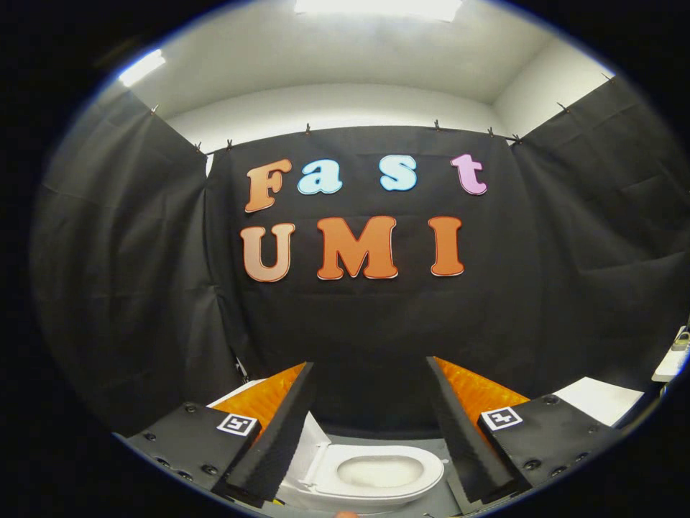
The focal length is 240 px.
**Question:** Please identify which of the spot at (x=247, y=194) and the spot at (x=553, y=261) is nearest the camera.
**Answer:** The spot at (x=553, y=261).

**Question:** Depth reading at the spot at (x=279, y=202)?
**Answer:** Approx. 1.24m.

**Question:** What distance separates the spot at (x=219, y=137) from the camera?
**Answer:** Approx. 1.61m.

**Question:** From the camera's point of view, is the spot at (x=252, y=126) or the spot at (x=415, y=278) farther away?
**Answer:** The spot at (x=252, y=126).

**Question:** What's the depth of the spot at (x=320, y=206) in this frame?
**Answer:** Approx. 1.17m.

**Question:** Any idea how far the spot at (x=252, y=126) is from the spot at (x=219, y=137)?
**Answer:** Approx. 0.33m.

